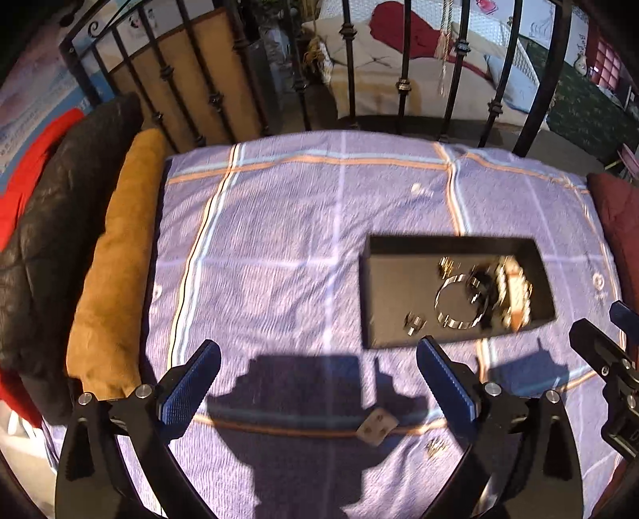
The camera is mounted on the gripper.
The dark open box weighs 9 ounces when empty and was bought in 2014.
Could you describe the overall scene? A robot's grippers reach over a surface covered with a pale purple checked cloth, where an open dark box holds jewellery. Cushions line the left side, and a black metal railing runs along the far edge. Beyond the railing is a cluttered room with more soft furnishings.
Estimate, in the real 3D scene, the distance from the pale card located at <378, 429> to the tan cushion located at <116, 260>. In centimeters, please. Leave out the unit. 30.0
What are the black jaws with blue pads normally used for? Gripping and picking things up
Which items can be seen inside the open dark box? Rings, a silvery band and other jewellery
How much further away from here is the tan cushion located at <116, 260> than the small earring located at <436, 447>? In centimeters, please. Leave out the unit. 4.2
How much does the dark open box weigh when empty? The dark open box weighs 9 ounces when empty.
